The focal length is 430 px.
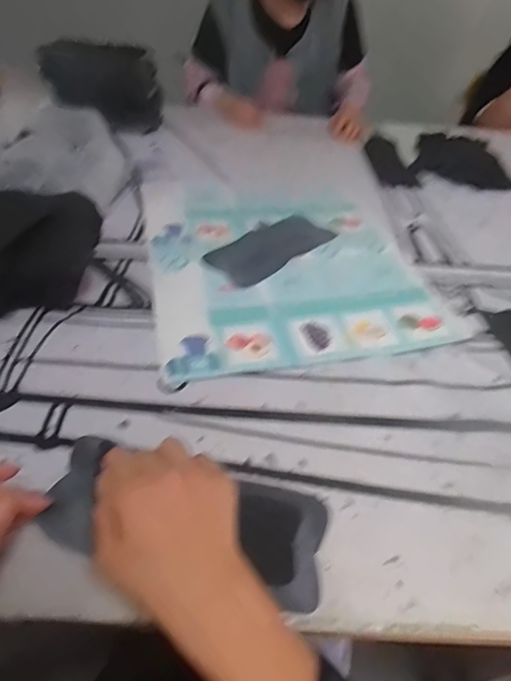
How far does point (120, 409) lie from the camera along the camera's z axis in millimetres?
456

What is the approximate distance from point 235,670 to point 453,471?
272mm

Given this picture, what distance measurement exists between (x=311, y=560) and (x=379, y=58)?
1.380 meters

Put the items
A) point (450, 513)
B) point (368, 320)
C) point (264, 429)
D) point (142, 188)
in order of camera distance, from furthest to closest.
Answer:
point (142, 188) → point (368, 320) → point (264, 429) → point (450, 513)

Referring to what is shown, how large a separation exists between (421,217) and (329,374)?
44.8 cm

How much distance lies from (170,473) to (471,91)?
166.3 cm

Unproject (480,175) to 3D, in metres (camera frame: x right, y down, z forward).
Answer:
(0.475, -0.348, 0.914)

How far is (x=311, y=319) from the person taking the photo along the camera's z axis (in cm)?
56.5

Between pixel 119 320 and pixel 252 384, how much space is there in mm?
200

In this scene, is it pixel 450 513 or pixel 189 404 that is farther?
pixel 189 404

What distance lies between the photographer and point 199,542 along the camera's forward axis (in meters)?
0.273

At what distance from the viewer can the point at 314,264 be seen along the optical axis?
65.0 cm

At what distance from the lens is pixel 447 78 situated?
4.552 ft

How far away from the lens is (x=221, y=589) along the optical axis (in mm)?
268

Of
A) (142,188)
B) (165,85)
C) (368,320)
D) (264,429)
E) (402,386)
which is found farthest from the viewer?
(165,85)

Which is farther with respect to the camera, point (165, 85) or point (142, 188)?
point (165, 85)

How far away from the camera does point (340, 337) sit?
542 mm

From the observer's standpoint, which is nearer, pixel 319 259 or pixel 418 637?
pixel 418 637

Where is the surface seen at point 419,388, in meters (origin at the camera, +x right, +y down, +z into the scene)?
(0.188, 0.055, 0.496)

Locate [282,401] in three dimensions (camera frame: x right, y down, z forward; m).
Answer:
(0.029, 0.067, 0.473)

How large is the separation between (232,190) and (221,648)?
805mm

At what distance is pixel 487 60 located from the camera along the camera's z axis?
1.371m

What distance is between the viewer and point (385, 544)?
1.200ft
